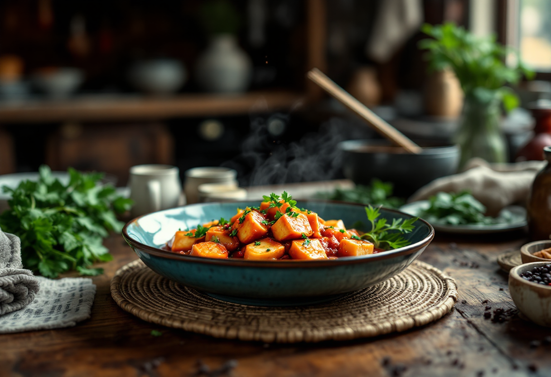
measured depth of the teal ceramic bowl @ (270, 273) (metres) = 0.83
the dark pot depth from viewpoint (metres) = 1.29
length (the woven straw placemat @ (290, 323)) (metres) = 0.35
